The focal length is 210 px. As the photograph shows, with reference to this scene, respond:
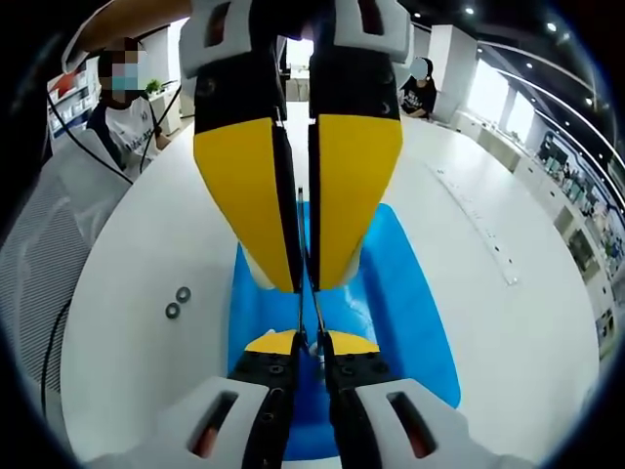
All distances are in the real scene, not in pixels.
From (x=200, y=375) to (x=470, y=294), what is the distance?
0.262m

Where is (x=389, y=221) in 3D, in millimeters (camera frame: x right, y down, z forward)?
(62, -15, 163)

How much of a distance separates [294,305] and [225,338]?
6.1 cm

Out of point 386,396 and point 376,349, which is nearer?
point 386,396

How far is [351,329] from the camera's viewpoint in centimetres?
14.5

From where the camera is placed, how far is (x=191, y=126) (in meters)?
0.452

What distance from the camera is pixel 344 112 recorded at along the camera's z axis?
4.1 cm

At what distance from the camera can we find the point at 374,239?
0.184 meters

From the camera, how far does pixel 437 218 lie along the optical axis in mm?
248

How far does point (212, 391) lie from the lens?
0.160 feet

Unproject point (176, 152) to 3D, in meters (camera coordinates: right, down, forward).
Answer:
(-0.288, -0.181, 0.334)

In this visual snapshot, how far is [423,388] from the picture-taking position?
0.167 feet

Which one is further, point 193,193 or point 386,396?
point 193,193

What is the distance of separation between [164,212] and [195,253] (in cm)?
9.8

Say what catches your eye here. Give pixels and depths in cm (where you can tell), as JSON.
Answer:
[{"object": "thin tweezers", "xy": [303, 247]}, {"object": "blue container", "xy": [410, 293], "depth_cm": 13.0}]

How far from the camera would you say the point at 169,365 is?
4.25 inches

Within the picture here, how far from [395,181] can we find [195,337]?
0.325 m

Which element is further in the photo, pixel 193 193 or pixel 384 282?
pixel 193 193
